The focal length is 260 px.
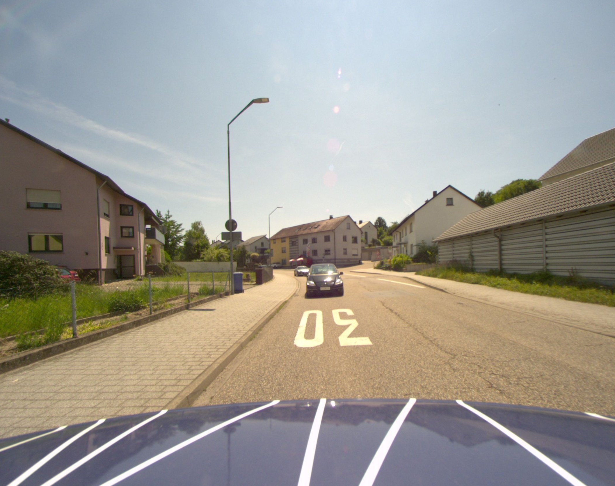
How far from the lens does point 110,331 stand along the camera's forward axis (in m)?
5.85

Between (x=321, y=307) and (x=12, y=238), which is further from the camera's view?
(x=12, y=238)

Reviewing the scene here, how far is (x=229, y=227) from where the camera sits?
13.0m

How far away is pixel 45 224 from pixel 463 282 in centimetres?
2630

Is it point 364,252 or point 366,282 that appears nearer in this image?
point 366,282

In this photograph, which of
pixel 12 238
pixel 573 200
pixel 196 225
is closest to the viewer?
pixel 573 200

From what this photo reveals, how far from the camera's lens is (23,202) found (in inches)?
727

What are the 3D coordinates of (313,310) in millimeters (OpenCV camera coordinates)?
(264, 2453, 9420)

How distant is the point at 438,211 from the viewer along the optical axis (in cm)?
3084

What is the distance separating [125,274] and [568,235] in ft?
95.7

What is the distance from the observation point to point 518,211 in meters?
13.1

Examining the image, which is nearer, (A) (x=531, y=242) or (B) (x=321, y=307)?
(B) (x=321, y=307)

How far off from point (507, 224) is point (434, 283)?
4877mm

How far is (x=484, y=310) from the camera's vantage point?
7.62 m

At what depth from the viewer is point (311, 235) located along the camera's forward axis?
59.7 meters

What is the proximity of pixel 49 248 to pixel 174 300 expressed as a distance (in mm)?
14143

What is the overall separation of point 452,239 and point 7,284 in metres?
20.6

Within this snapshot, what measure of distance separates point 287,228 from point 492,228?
61.3 m

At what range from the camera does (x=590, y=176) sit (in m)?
11.0

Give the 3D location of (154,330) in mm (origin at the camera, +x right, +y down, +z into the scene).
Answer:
(-3694, 2148, 6541)

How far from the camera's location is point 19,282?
8.06 meters

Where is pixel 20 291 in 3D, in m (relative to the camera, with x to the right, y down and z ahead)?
(-8.35, 1.46, 8.23)

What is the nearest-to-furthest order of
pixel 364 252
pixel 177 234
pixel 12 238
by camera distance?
pixel 12 238, pixel 177 234, pixel 364 252
